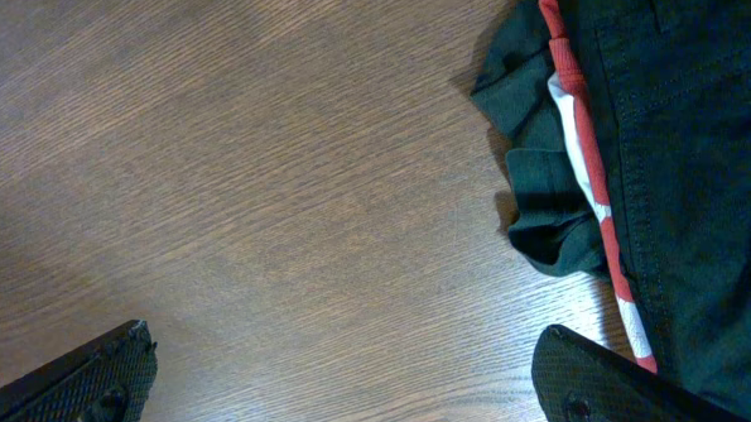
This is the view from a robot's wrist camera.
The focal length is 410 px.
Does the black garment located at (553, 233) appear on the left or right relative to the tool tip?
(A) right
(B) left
(A) right
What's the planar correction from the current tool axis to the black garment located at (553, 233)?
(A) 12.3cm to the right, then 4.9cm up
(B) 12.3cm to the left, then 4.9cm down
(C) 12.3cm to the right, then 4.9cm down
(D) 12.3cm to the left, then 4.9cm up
(C) 12.3cm to the right, then 4.9cm down
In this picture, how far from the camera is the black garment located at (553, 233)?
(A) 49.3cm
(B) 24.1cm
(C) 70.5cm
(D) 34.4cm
(B) 24.1cm
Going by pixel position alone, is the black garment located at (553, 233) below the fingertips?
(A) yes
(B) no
(B) no
